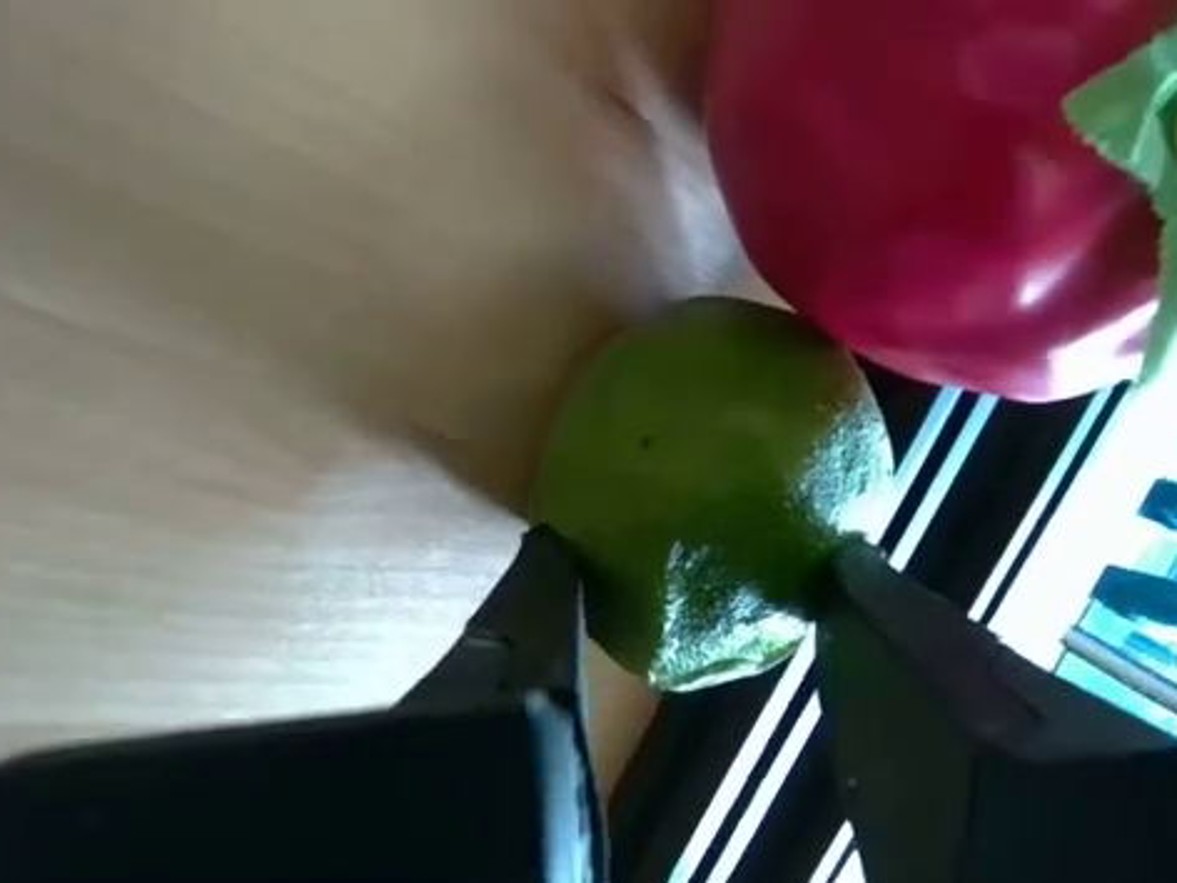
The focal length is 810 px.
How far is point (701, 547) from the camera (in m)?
0.10
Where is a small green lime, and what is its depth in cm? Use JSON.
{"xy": [716, 462], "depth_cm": 9.9}
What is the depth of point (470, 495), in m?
0.12
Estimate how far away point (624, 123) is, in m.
0.11
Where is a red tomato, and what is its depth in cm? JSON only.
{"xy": [943, 228], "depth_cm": 8.8}
